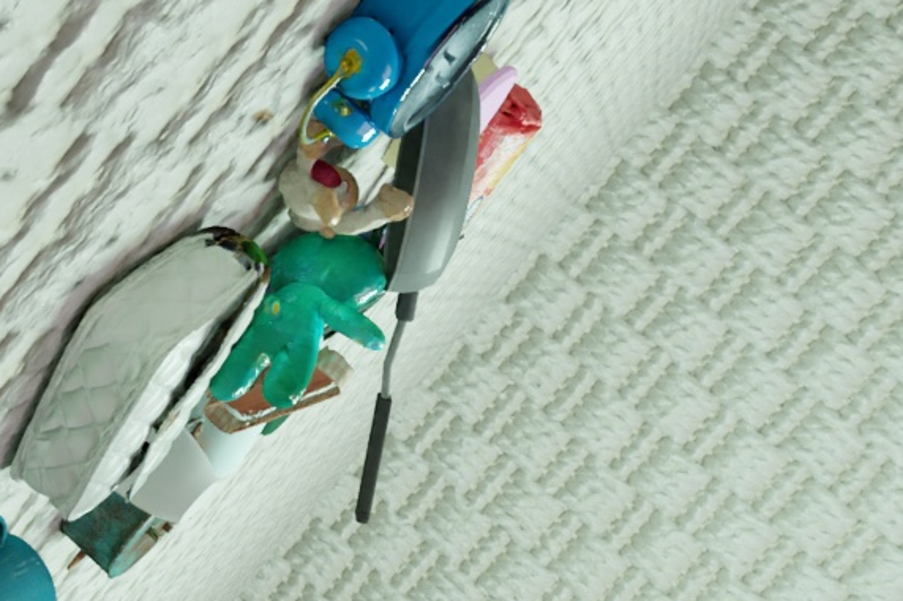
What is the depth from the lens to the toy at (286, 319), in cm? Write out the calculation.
Opposite edges: (359, 235), (274, 408)
Physical span across the line of sight ≈ 13.3 cm
Span in pixels = √((359 − 274)² + (408 − 235)²) = 193 px
Focal length ≈ 1450 px
Depth = focal length × physical span / span in pixels = 1450 × 13.3 / 193 = 99.9 cm
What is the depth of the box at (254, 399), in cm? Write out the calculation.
Opposite edges: (212, 424), (349, 364)
Physical span across the line of sight ≈ 11.5 cm
Span in pixels = √((349 − 212)² + (424 − 364)²) = 150 px
Depth = focal length × physical span / span in pixels = 1450 × 11.5 / 150 = 111.2 cm
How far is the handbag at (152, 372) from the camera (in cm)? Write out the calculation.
Opposite edges: (233, 229), (57, 514)
Physical span across the line of sight ≈ 21.3 cm
Span in pixels = √((233 − 57)² + (514 − 229)²) = 335 px
Depth = focal length × physical span / span in pixels = 1450 × 21.3 / 335 = 92.2 cm
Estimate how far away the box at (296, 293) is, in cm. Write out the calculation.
Opposite edges: (233, 345), (385, 345)
Physical span across the line of sight ≈ 11.6 cm
Span in pixels = 385 − 233 = 152 px
Depth = focal length × physical span / span in pixels = 1450 × 11.6 / 152 = 110.7 cm
